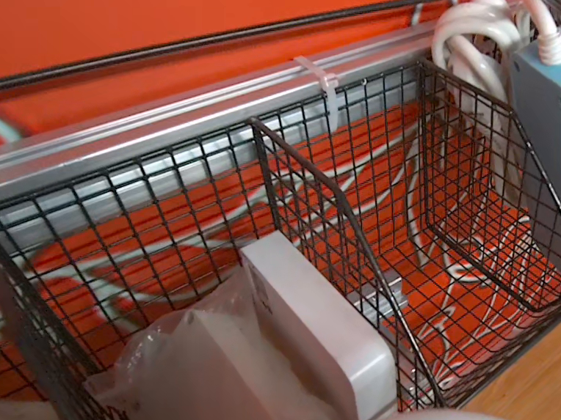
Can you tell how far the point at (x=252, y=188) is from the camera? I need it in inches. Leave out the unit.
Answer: 12.2
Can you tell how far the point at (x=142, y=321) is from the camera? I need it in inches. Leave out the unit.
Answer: 12.9
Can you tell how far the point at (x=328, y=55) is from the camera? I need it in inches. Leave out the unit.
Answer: 11.8
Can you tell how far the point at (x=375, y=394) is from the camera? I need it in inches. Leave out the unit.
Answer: 8.4
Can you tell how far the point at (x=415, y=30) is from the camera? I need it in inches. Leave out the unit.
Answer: 12.5
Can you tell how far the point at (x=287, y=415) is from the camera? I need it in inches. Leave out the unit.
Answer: 8.3
